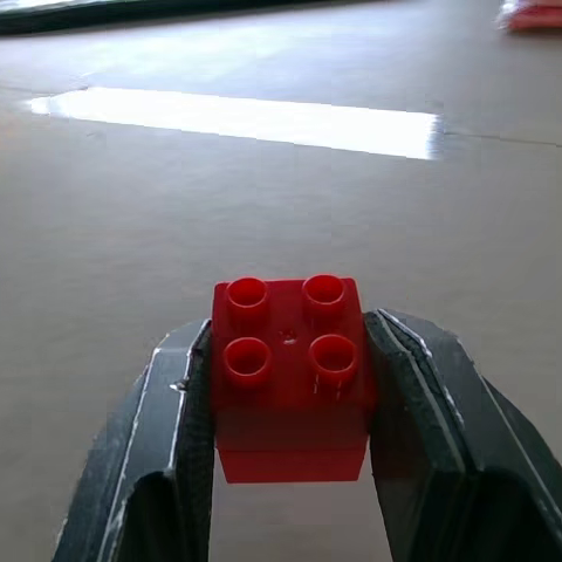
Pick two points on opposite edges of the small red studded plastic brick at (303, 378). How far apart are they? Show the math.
True size: about 2.8 cm
Edge pixels: (212, 380), (372, 377)
Apparent size = sqrt((372 - 212)^2 + (380 - 377)^2) = 160 px
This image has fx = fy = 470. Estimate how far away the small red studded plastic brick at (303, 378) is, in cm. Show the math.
Distance from the camera = focal length * true size / apparent size = 470 * 2.8 / 160 = 8.2 cm
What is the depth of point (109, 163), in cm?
29.6
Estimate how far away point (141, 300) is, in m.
0.19
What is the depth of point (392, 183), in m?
0.23
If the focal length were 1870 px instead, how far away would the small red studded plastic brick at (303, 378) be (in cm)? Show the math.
Distance from the camera = focal length * true size / apparent size = 1870 * 2.8 / 160 = 32.7 cm
